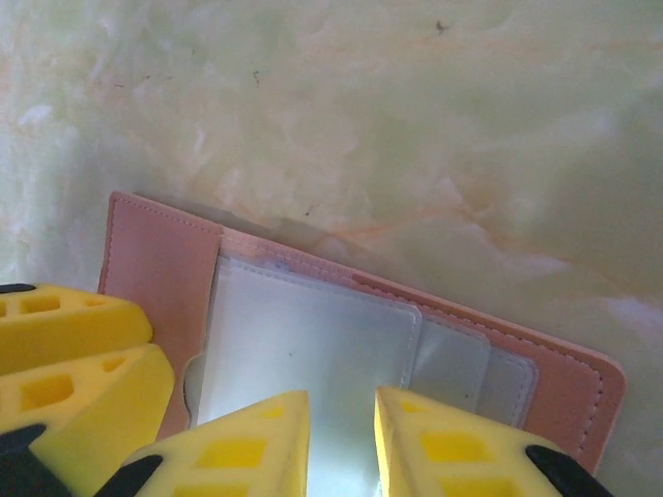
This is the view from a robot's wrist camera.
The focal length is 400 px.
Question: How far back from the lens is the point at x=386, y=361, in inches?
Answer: about 3.8in

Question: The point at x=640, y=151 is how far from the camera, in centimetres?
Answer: about 7.1cm

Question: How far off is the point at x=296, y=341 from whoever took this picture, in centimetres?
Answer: about 10.9cm

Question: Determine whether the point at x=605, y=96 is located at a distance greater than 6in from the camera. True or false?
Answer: false

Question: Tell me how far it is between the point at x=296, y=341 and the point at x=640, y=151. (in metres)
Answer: about 0.086m

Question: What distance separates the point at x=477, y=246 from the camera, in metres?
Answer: about 0.087m

